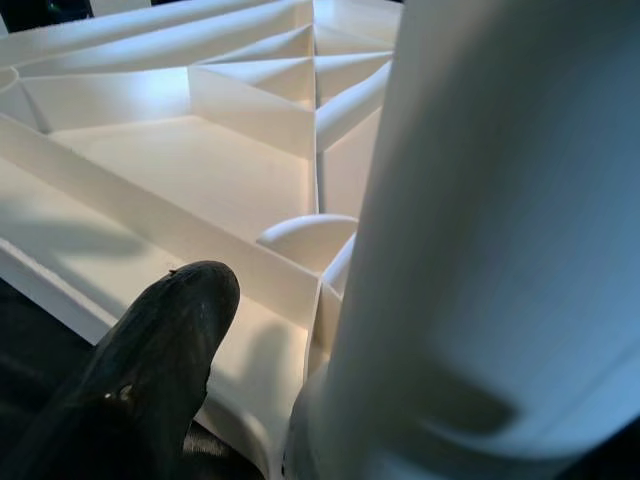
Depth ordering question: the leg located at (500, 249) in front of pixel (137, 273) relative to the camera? yes
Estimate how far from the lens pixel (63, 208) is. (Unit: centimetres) 18.4 cm
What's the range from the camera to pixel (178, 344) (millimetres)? 68 mm
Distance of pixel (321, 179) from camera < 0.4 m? yes
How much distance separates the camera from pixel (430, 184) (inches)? 2.0 in
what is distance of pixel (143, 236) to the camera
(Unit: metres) 0.170 m
